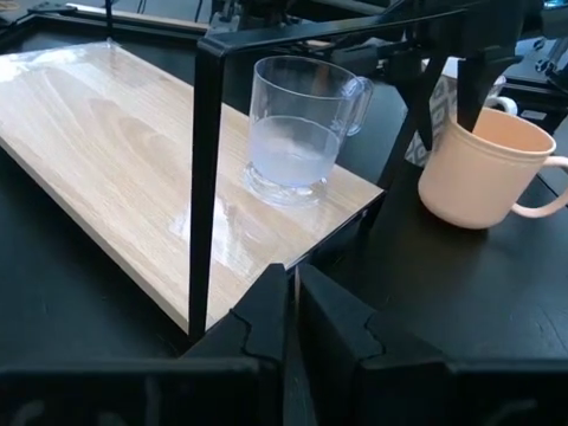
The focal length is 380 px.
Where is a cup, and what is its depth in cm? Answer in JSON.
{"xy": [485, 163], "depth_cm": 30.1}
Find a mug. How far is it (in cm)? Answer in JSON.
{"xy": [444, 99], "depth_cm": 36.6}
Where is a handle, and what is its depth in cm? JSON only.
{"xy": [554, 161], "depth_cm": 29.9}
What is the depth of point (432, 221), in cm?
37.0
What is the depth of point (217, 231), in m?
0.261
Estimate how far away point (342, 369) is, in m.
0.067
